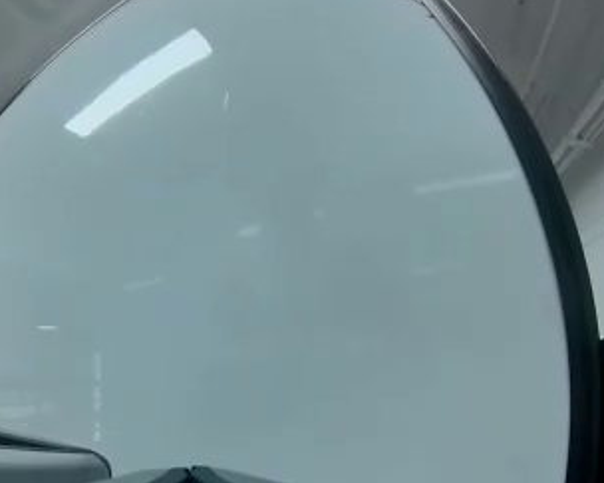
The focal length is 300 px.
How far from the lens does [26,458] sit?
50 mm

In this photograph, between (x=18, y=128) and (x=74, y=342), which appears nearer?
(x=74, y=342)

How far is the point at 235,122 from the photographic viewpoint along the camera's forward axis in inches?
9.82

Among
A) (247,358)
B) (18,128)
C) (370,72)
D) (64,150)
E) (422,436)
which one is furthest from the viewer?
(18,128)

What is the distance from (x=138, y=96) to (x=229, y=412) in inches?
13.37

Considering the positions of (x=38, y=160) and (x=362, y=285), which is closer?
(x=362, y=285)

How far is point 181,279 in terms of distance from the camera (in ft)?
0.68

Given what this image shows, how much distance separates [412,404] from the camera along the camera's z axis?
14.9 centimetres

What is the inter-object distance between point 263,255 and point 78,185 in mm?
249

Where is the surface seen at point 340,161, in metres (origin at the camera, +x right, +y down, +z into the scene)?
(0.026, -0.052, 0.212)

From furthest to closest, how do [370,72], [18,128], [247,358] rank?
1. [18,128]
2. [370,72]
3. [247,358]

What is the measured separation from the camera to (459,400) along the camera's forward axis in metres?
0.14

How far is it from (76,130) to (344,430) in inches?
17.45

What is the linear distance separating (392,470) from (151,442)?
0.16 meters

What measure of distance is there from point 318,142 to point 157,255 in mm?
147

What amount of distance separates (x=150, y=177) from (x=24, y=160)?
1.049 feet

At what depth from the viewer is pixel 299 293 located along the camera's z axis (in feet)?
0.61

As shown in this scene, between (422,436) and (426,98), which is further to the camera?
(426,98)

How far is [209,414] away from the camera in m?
0.17

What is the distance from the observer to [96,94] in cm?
34.0

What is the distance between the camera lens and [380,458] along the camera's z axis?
141 mm

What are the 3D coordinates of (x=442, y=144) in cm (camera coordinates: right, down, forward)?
(8.8, -6.2, 19.8)

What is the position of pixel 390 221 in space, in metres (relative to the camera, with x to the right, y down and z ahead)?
(0.052, -0.012, 0.189)
